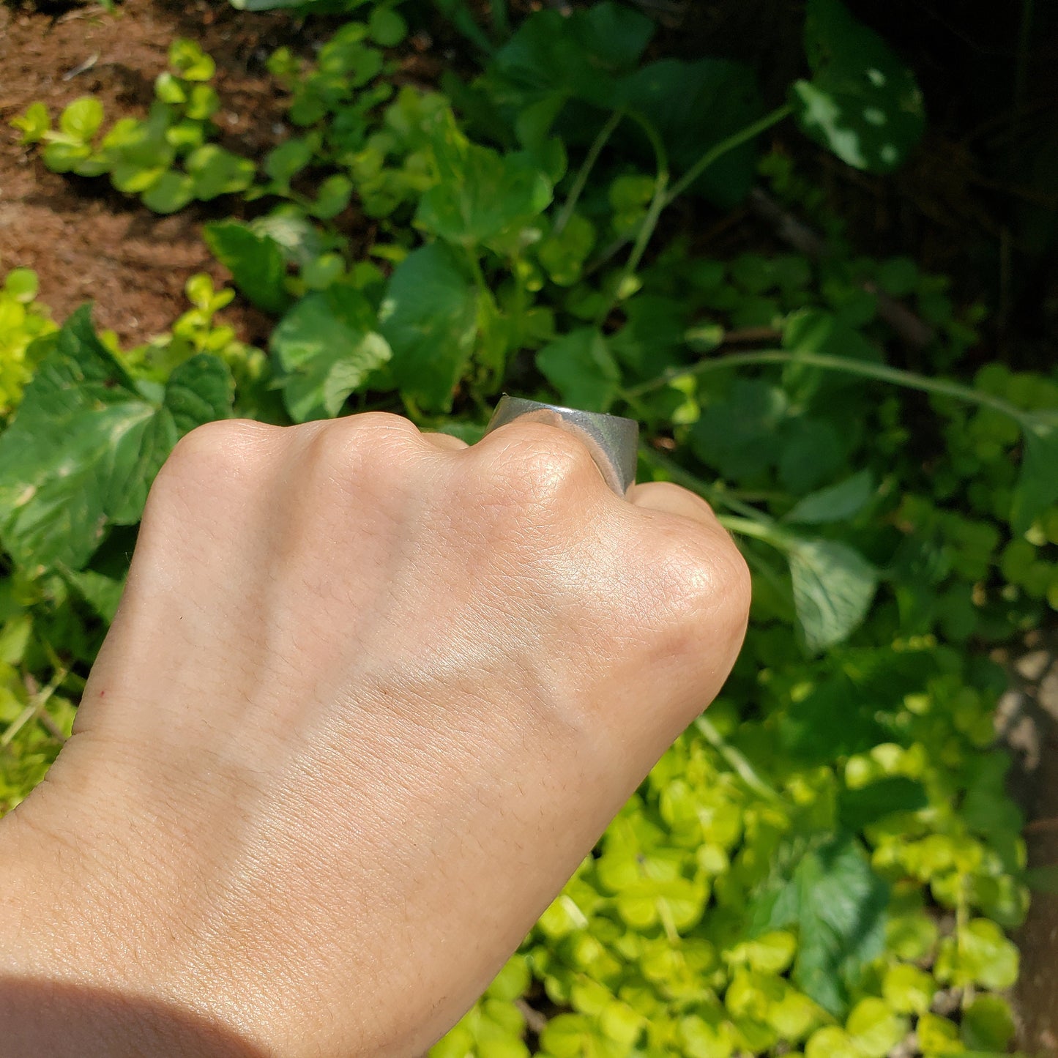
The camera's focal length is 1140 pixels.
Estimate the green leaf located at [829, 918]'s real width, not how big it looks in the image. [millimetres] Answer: I'd put it at 53mm.
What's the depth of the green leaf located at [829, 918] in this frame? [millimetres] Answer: The depth is 353mm.
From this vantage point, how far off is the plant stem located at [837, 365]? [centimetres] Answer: Roughly 39cm.
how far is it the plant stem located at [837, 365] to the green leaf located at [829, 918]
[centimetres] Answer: Somewhere around 18cm.
